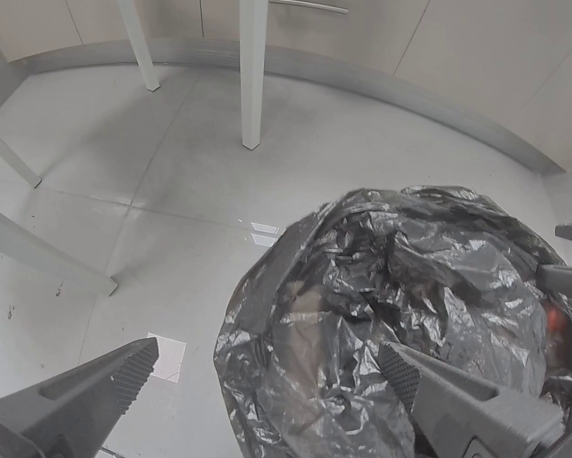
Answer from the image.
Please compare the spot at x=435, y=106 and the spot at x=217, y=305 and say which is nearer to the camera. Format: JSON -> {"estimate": "spot at x=217, y=305"}
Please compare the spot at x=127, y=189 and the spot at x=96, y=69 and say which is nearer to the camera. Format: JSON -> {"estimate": "spot at x=127, y=189"}
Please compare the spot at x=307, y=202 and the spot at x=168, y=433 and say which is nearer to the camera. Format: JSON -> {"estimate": "spot at x=168, y=433"}
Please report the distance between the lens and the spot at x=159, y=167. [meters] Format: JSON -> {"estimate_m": 0.410}
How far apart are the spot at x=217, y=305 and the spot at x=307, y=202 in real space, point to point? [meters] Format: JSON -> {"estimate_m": 0.234}
